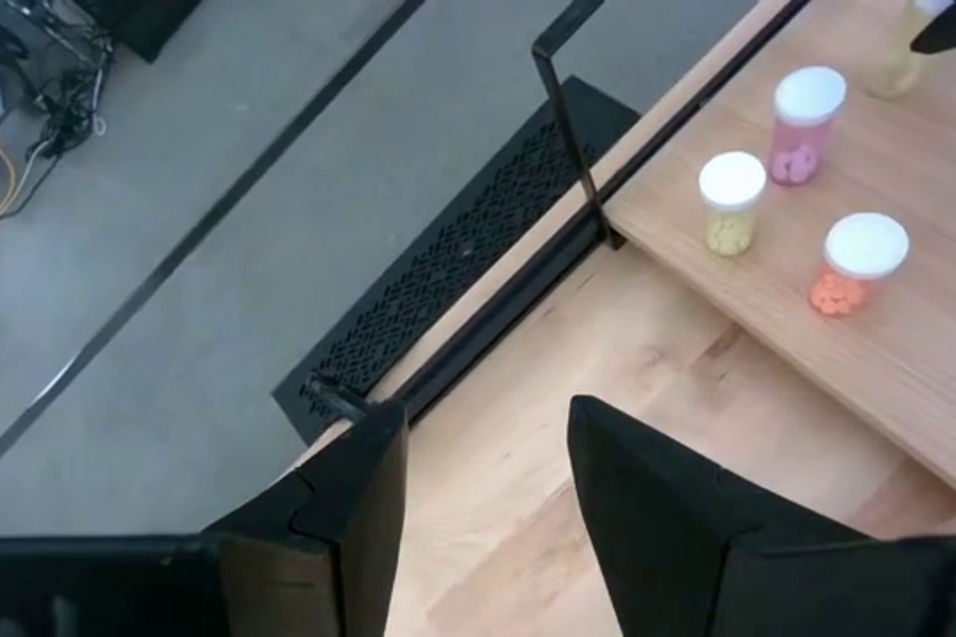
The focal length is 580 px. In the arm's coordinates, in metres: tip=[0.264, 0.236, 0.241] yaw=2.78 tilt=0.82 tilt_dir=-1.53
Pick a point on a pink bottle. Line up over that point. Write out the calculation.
Pink bottle: at (811, 89)
Where the gripper would land: (615, 509)
Gap right in the image: about 0.110 m
Gap up in the image: about 0.165 m
Image right, in the arm's axes = (cos(yaw), sin(yaw)) = (cos(2.78), sin(2.78)) = (-0.935, 0.354)
Image up, in the arm's axes = (-sin(yaw), cos(yaw)) = (-0.354, -0.935)
Move = gap right * image right + gap up * image up = 0.110 * (-0.935, 0.354) + 0.165 * (-0.354, -0.935) = (-0.161, -0.115) m
Goal = tip + move = (0.264, 0.236) + (-0.161, -0.115) = (0.103, 0.121) m
Distance to move = sqrt((-0.161)^2 + (-0.115)^2) = 0.198 m
Lined up before the move (within 0.02 m)? 0.198 >= 0.02, so no
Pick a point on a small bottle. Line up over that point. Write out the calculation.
Small bottle: at (733, 176)
Where the gripper would land: (615, 509)
Gap right in the image: about 0.073 m
Gap up in the image: about 0.131 m
Image right, in the arm's axes = (cos(yaw), sin(yaw)) = (cos(2.78), sin(2.78)) = (-0.935, 0.354)
Image up, in the arm's axes = (-sin(yaw), cos(yaw)) = (-0.354, -0.935)
Move = gap right * image right + gap up * image up = 0.073 * (-0.935, 0.354) + 0.131 * (-0.354, -0.935) = (-0.115, -0.097) m
Goal = tip + move = (0.264, 0.236) + (-0.115, -0.097) = (0.149, 0.139) m
Distance to move = sqrt((-0.115)^2 + (-0.097)^2) = 0.150 m
Lined up before the move (within 0.02 m)? 0.150 >= 0.02, so no
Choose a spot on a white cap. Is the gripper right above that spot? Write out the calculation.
White cap: at (866, 239)
Where the gripper would land: (615, 509)
Gap right in the image: about 0.113 m
Gap up in the image: about 0.091 m
Image right, in the arm's axes = (cos(yaw), sin(yaw)) = (cos(2.78), sin(2.78)) = (-0.935, 0.354)
Image up, in the arm's axes = (-sin(yaw), cos(yaw)) = (-0.354, -0.935)
Move = gap right * image right + gap up * image up = 0.113 * (-0.935, 0.354) + 0.091 * (-0.354, -0.935) = (-0.138, -0.045) m
Goal = tip + move = (0.264, 0.236) + (-0.138, -0.045) = (0.126, 0.191) m
Distance to move = sqrt((-0.138)^2 + (-0.045)^2) = 0.145 m
Lined up (within 0.02 m)? 0.145 >= 0.02, so no
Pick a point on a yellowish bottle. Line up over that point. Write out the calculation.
Yellowish bottle: at (898, 68)
Where the gripper would land: (615, 509)
Gap right in the image: about 0.168 m
Gap up in the image: about 0.211 m
Image right, in the arm's axes = (cos(yaw), sin(yaw)) = (cos(2.78), sin(2.78)) = (-0.935, 0.354)
Image up, in the arm's axes = (-sin(yaw), cos(yaw)) = (-0.354, -0.935)
Move = gap right * image right + gap up * image up = 0.168 * (-0.935, 0.354) + 0.211 * (-0.354, -0.935) = (-0.232, -0.138) m
Goal = tip + move = (0.264, 0.236) + (-0.232, -0.138) = (0.032, 0.098) m
Distance to move = sqrt((-0.232)^2 + (-0.138)^2) = 0.270 m
Lined up before the move (within 0.02 m)? 0.270 >= 0.02, so no
